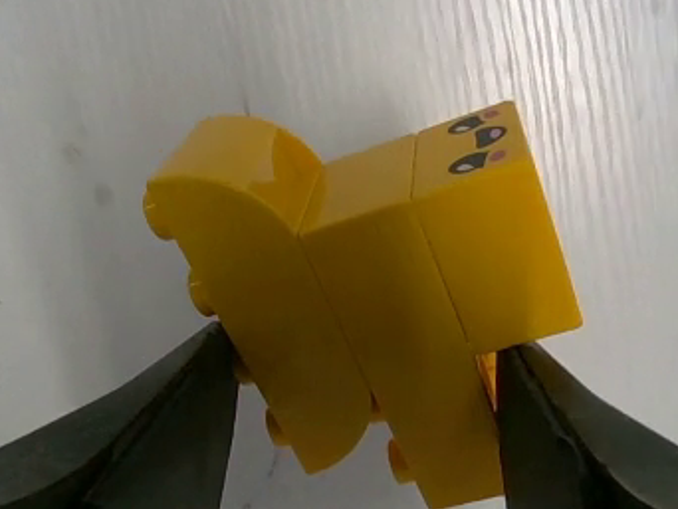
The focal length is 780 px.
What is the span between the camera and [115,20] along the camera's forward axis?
0.239 m

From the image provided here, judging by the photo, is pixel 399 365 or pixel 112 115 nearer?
pixel 399 365

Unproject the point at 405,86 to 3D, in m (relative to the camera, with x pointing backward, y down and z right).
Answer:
(-0.238, -0.052, 0.021)

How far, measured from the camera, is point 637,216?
241 mm

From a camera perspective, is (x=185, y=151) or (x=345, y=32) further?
(x=345, y=32)

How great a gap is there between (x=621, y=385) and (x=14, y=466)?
214mm

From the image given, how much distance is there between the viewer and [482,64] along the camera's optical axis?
9.25 inches

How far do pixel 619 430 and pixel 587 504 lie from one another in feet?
0.057

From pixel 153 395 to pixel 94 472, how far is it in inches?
0.96

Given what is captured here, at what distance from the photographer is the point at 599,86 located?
234mm

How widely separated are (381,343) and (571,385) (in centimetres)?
3.4

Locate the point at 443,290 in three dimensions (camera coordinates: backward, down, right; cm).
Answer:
(-12.5, 0.6, 1.7)

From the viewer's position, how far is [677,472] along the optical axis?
79 millimetres

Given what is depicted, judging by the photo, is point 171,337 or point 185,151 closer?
point 185,151

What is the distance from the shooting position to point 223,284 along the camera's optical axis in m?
0.130

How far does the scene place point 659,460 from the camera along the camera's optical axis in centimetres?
8.3

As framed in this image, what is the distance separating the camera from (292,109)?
241 millimetres
